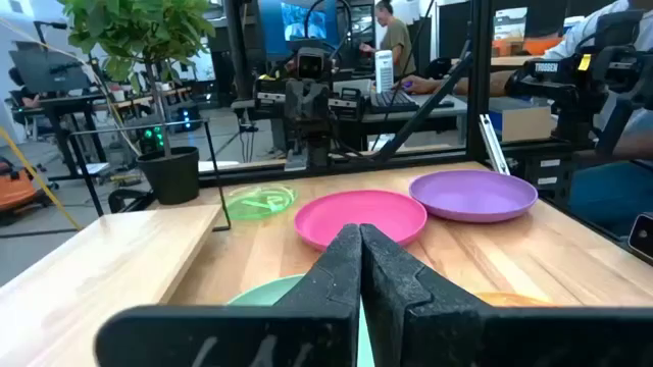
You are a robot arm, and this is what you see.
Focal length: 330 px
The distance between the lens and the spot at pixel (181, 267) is 36.5 cm.
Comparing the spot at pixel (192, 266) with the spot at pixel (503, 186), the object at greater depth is the spot at pixel (503, 186).
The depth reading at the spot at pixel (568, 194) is 79.9 cm.
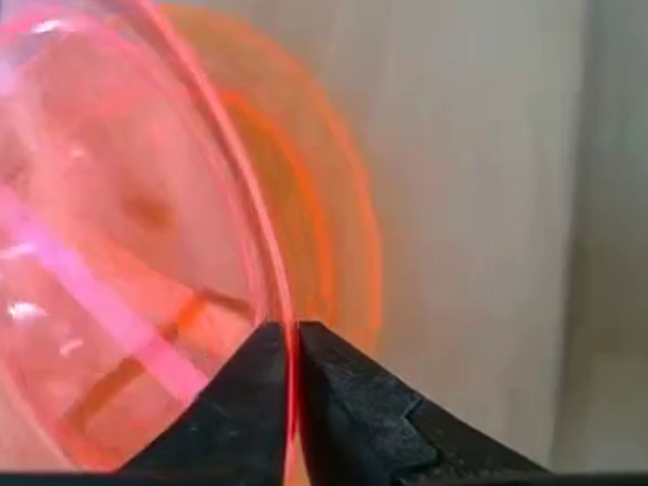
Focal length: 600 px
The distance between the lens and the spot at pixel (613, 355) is 16.9 cm.
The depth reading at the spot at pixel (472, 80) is 14.2 cm.
